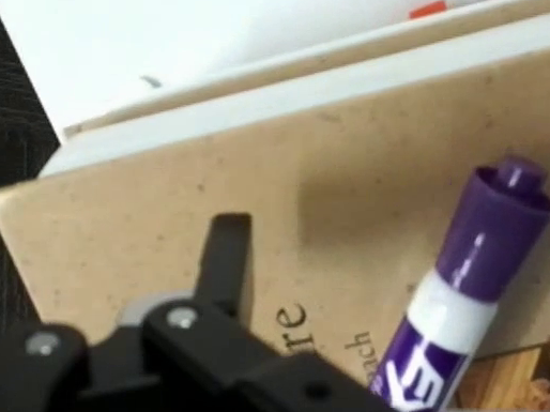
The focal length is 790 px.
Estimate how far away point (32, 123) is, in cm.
92.3
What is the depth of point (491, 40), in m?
0.181
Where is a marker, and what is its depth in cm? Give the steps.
Location: (502, 216)
Edge pixels: (433, 268), (496, 304)
Size in the image = sqrt((496 - 433)^2 + (304 - 268)^2) = 73 px
Physical size: about 1.5 cm
Depth = focal length * physical size / size in the image = 790 * 1.5 / 73 = 16.2 cm
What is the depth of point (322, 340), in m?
0.182
